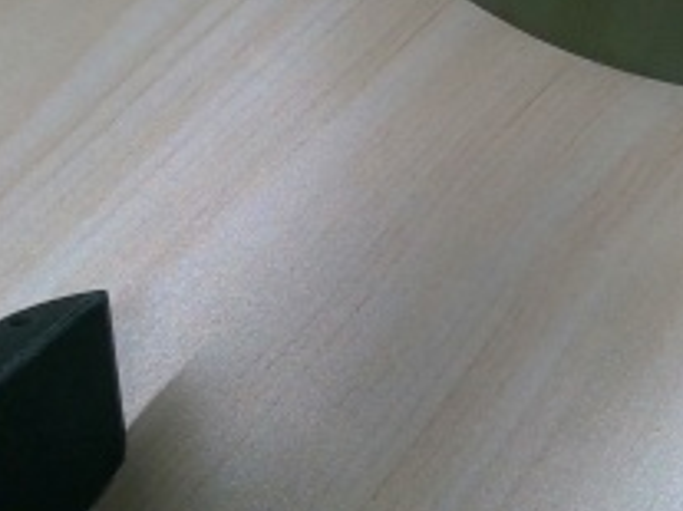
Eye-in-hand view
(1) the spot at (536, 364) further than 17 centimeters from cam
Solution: no
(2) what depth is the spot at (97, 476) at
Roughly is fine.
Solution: That's 8 centimeters.
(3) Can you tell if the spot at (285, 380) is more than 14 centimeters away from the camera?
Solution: no
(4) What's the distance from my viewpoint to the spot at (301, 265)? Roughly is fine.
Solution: About 11 centimeters.
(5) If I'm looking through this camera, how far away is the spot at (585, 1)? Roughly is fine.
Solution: Estimated at 11 centimeters.
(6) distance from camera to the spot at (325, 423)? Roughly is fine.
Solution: About 10 centimeters from the camera.
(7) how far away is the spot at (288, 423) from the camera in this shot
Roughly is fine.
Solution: The camera is 10 centimeters from the spot at (288, 423).
